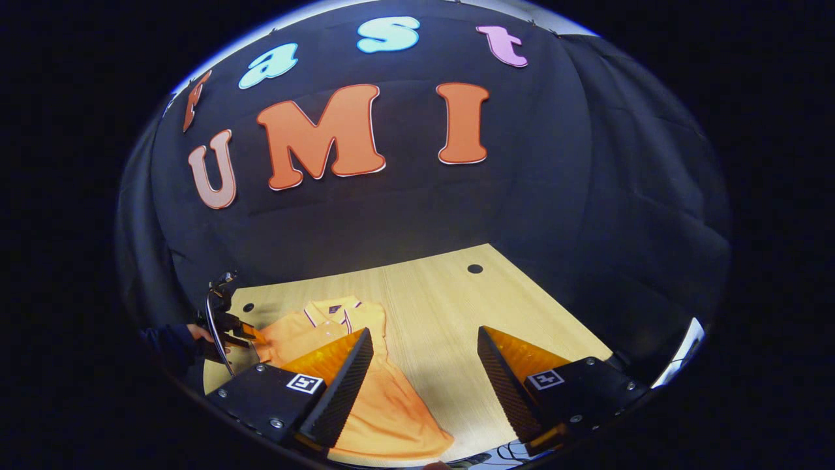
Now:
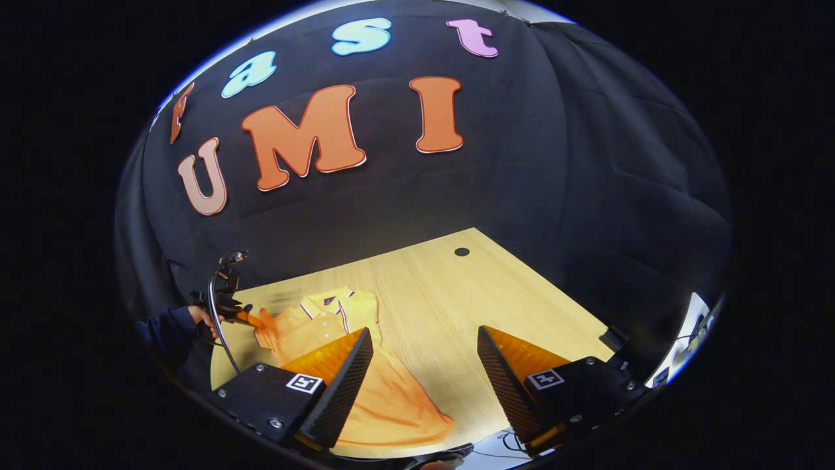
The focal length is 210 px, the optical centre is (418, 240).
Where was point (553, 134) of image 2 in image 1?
[577, 153]
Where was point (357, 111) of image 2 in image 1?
[379, 114]
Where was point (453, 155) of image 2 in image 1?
[475, 168]
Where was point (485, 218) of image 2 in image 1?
[501, 235]
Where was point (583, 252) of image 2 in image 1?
[595, 275]
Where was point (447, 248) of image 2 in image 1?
[460, 263]
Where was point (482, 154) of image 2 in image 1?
[504, 168]
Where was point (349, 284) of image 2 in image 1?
[357, 294]
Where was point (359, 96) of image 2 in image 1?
[383, 98]
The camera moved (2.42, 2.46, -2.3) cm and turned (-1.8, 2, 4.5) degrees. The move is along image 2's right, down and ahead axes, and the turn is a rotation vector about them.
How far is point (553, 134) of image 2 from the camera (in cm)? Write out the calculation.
In image 1: (577, 153)
Lens distortion: too large to triangulate
Estimated depth ≈ 52.1 cm
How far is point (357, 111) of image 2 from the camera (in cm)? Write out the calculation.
In image 1: (379, 114)
Lens distortion: too large to triangulate
Estimated depth ≈ 49.9 cm
